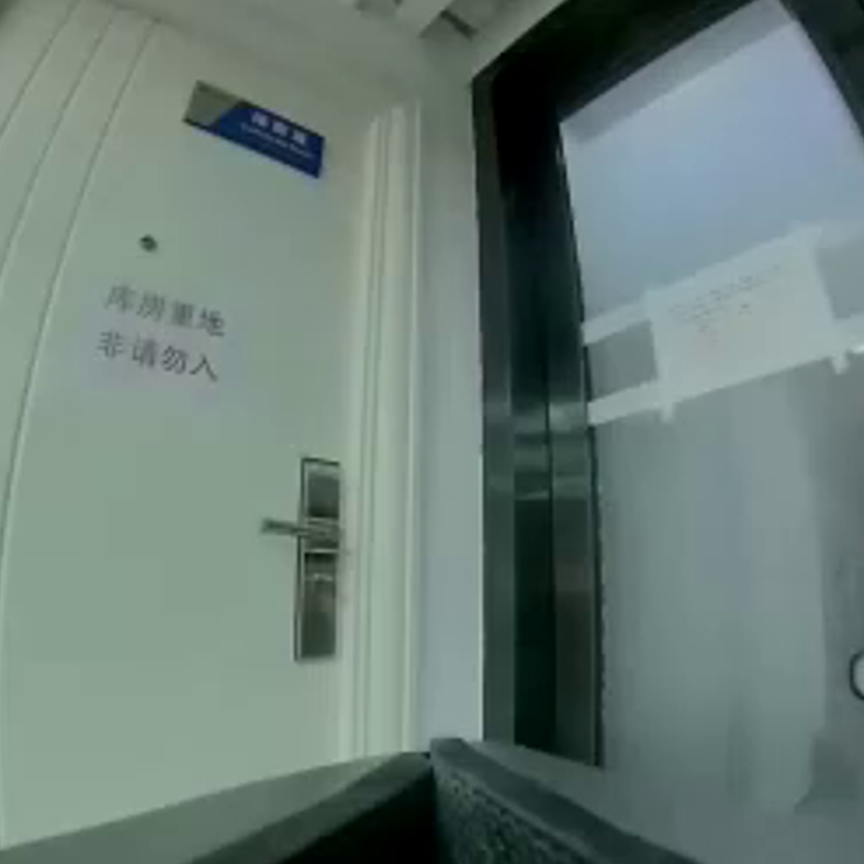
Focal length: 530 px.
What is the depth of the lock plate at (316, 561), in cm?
88.5
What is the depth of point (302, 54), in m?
0.97
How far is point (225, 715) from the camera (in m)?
0.73
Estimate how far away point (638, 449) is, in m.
1.01
